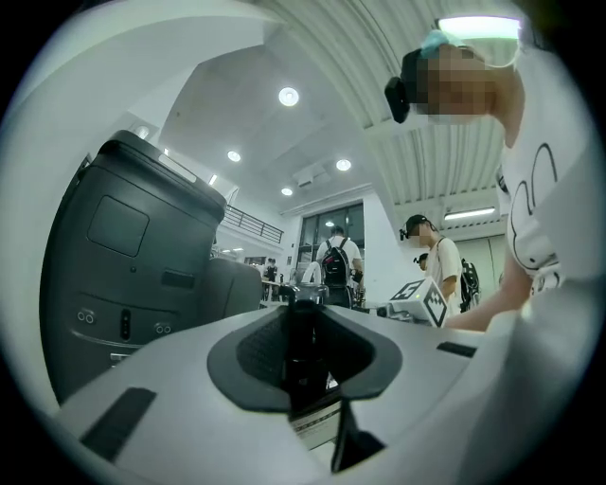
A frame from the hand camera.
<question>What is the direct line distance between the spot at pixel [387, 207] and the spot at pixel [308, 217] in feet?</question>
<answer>16.8 feet</answer>
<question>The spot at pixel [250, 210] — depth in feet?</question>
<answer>20.7 feet</answer>
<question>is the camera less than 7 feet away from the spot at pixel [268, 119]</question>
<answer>No</answer>
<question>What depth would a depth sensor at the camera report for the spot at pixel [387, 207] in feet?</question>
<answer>8.3 feet</answer>
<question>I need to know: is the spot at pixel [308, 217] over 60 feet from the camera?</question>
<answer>No</answer>
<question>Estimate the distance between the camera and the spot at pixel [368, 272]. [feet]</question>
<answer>14.4 feet</answer>
